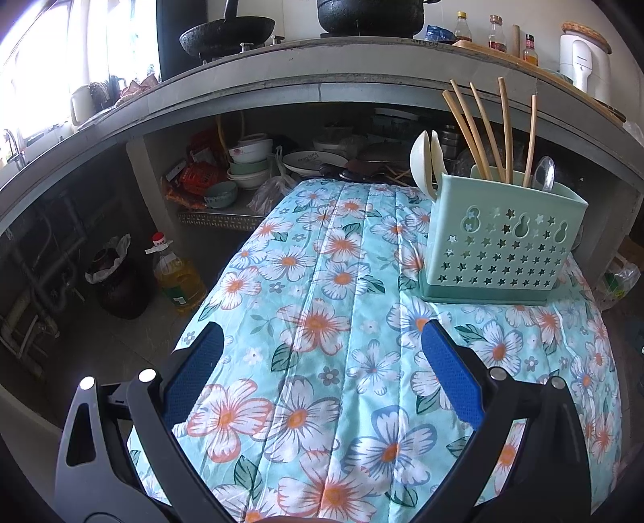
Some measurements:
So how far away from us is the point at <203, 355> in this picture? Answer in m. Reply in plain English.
Roughly 0.084 metres.
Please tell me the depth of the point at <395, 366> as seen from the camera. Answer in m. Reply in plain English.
0.200 metres.
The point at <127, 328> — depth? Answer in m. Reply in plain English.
Somewhere near 0.773 metres.
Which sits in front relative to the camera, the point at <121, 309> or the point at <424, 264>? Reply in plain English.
Closer: the point at <424, 264>
